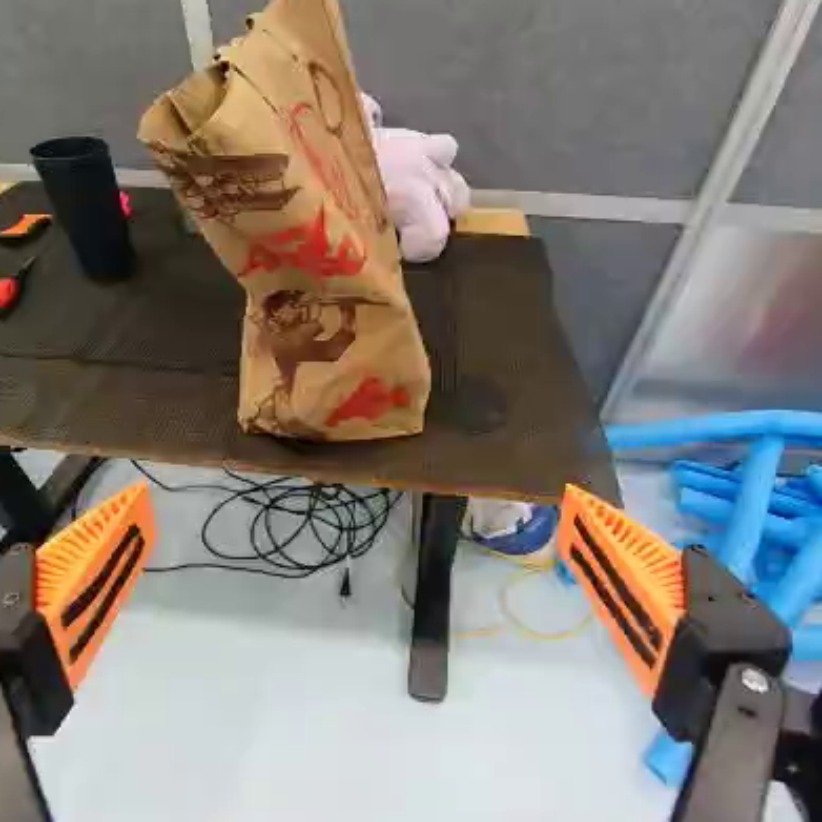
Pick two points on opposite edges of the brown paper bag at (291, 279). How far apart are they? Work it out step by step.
Actual size ≈ 31.2 cm
Opposite edges: (231, 42), (331, 438)
Apparent size = sqrt((331 - 231)^2 + (438 - 42)^2) = 408 px
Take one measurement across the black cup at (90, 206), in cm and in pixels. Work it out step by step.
Actual size ≈ 7.6 cm
Opposite edges: (58, 216), (119, 199)
Apparent size = sqrt((119 - 58)^2 + (216 - 199)^2) = 63 px
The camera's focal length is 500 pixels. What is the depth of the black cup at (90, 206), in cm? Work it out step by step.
Distance from the camera = focal length * actual size / apparent size = 500 * 7.6 / 63 = 60.3 cm
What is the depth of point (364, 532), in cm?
114.8
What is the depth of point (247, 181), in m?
0.29
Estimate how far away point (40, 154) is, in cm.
62.4
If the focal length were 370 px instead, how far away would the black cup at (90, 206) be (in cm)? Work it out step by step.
Distance from the camera = focal length * actual size / apparent size = 370 * 7.6 / 63 = 44.6 cm
